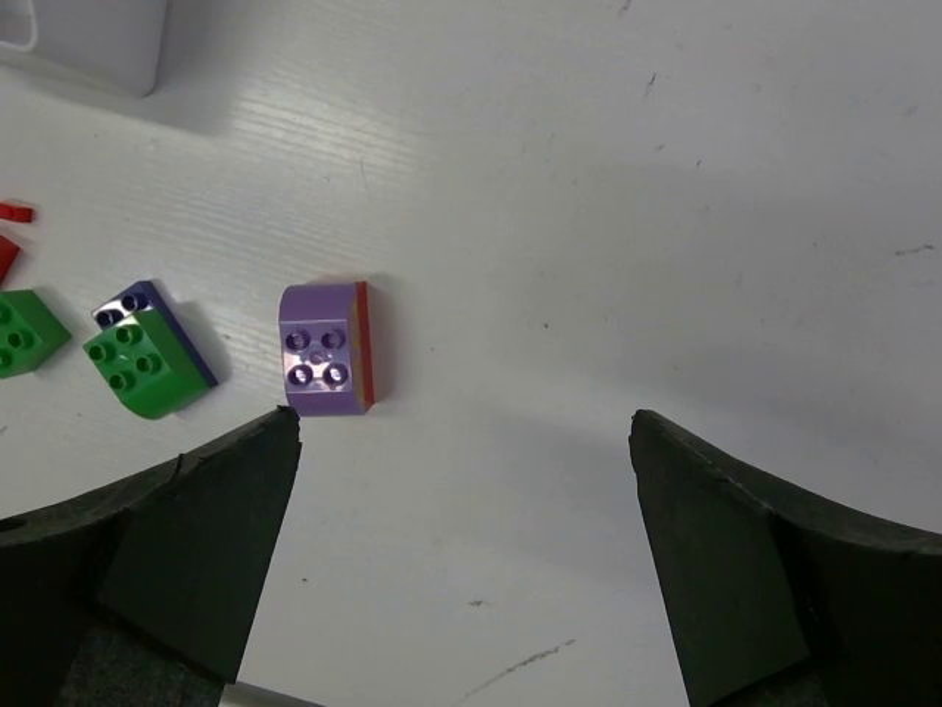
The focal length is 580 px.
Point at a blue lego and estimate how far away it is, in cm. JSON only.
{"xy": [142, 298], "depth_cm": 28.5}
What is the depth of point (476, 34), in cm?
26.8
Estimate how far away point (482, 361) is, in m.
0.29
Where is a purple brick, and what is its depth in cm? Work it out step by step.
Pixel: (321, 317)
Opposite edges: (321, 285), (329, 414)
Size in the image = sqrt((329 - 321)**2 + (414 - 285)**2) = 129 px
True size ~ 5.9 cm
Depth = focal length * true size / size in the image = 580 * 5.9 / 129 = 26.5 cm
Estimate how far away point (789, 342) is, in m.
0.29
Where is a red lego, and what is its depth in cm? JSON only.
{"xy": [8, 249], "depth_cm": 28.8}
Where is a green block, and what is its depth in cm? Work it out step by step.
Pixel: (31, 330)
Opposite edges: (35, 293), (35, 367)
Size in the image = 367 - 293 = 74 px
True size ~ 3.8 cm
Depth = focal length * true size / size in the image = 580 * 3.8 / 74 = 29.8 cm
